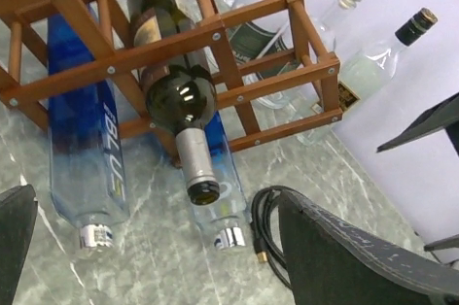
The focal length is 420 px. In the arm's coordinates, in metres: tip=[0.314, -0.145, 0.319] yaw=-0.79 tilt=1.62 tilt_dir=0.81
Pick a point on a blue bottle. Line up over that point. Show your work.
Blue bottle: pixel (89, 189)
Spot straight below the gripper: below the picture
Error right in the picture ≈ 0.017 m
Error up in the picture ≈ 0.142 m
Picture right, in the arm's axes = (cos(yaw), sin(yaw)) = (cos(-0.79), sin(-0.79)) = (0.704, -0.710)
Picture up, in the arm's axes = (-sin(yaw), cos(yaw)) = (0.710, 0.704)
Move = error right × picture right + error up × picture up = 0.017 × (0.704, -0.710) + 0.142 × (0.710, 0.704) = (0.113, 0.088) m
Target = tip + move = (0.314, -0.145) + (0.113, 0.088) = (0.427, -0.057) m
Distance to move = √(0.113² + 0.088²) = 0.143 m
Already lined up (within 0.02 m)? 0.143 ≥ 0.02, so no
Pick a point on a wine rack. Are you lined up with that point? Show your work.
Wine rack: pixel (23, 0)
Spot straight below the gripper: below the picture
Error right in the picture ≈ -0.084 m
Error up in the picture ≈ 0.214 m
Picture right, in the arm's axes = (cos(yaw), sin(yaw)) = (cos(-0.79), sin(-0.79)) = (0.704, -0.710)
Picture up, in the arm's axes = (-sin(yaw), cos(yaw)) = (0.710, 0.704)
Move = error right × picture right + error up × picture up = -0.084 × (0.704, -0.710) + 0.214 × (0.710, 0.704) = (0.093, 0.210) m
Target = tip + move = (0.314, -0.145) + (0.093, 0.210) = (0.407, 0.065) m
Distance to move = √(0.093² + 0.210²) = 0.230 m
Lined up (within 0.02 m)? 0.230 ≥ 0.02, so no
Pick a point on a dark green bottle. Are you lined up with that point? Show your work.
Dark green bottle: pixel (175, 80)
Spot straight below the gripper: below the picture
Error right in the picture ≈ 0.065 m
Error up in the picture ≈ 0.239 m
Picture right, in the arm's axes = (cos(yaw), sin(yaw)) = (cos(-0.79), sin(-0.79)) = (0.704, -0.710)
Picture up, in the arm's axes = (-sin(yaw), cos(yaw)) = (0.710, 0.704)
Move = error right × picture right + error up × picture up = 0.065 × (0.704, -0.710) + 0.239 × (0.710, 0.704) = (0.215, 0.122) m
Target = tip + move = (0.314, -0.145) + (0.215, 0.122) = (0.529, -0.023) m
Distance to move = √(0.215² + 0.122²) = 0.247 m
Lined up (within 0.02 m)? 0.247 ≥ 0.02, so no
